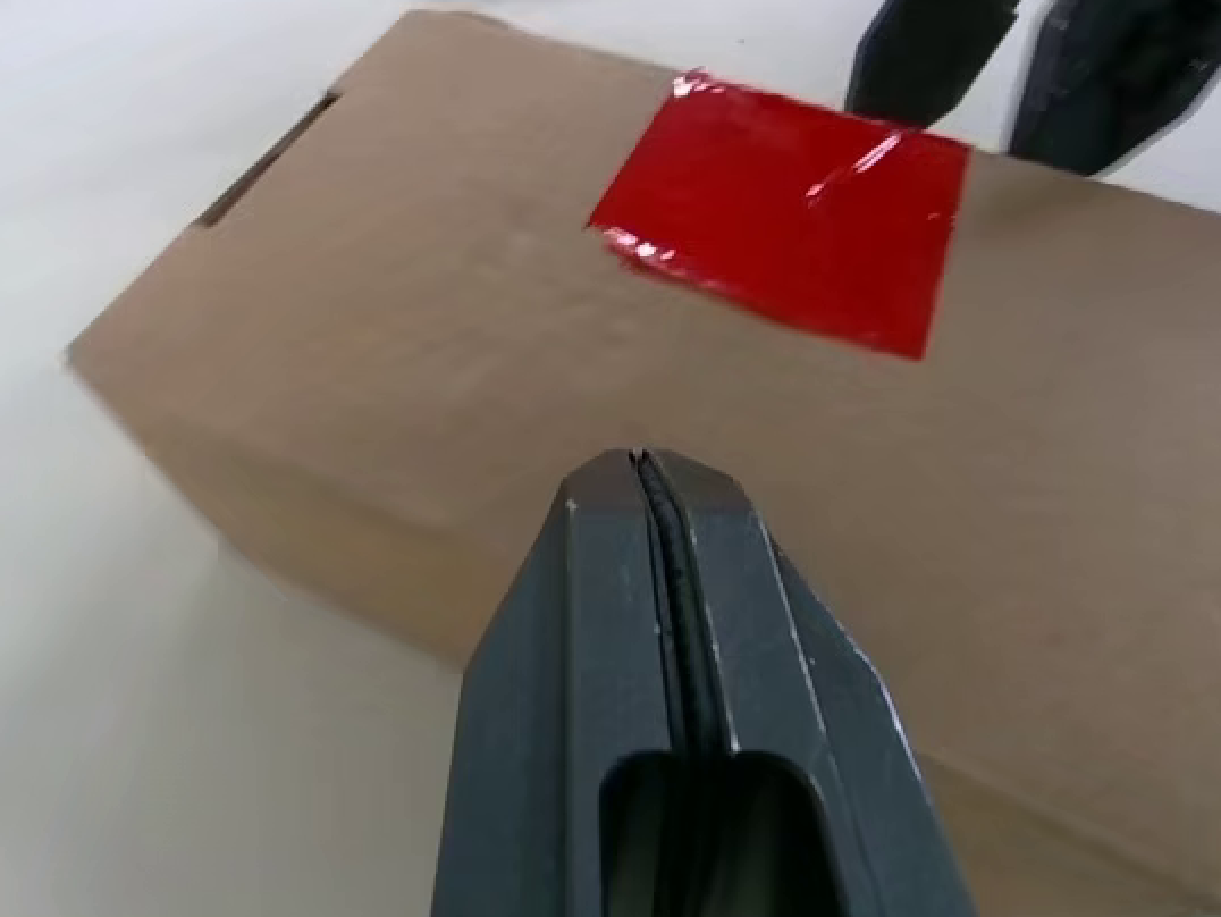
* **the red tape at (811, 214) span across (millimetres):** 45
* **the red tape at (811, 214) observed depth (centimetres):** 12
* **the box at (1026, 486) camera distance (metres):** 0.10
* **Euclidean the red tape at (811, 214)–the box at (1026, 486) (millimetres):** 45
